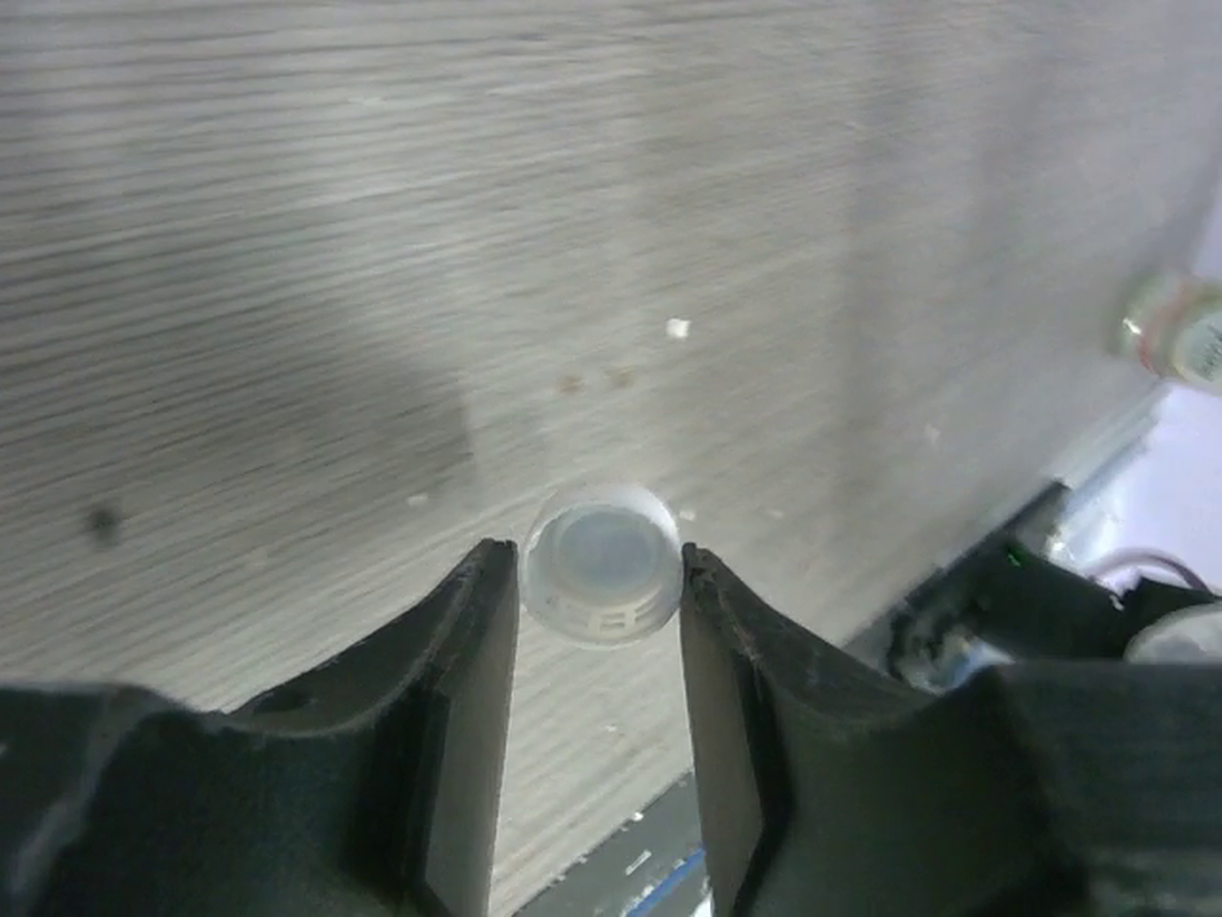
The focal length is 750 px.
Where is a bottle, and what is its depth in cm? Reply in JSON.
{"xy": [1173, 323], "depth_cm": 43.3}
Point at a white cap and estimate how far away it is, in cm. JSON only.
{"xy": [600, 577], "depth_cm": 14.3}
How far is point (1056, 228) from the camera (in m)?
0.335
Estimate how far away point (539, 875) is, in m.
0.254
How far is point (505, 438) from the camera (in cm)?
17.1
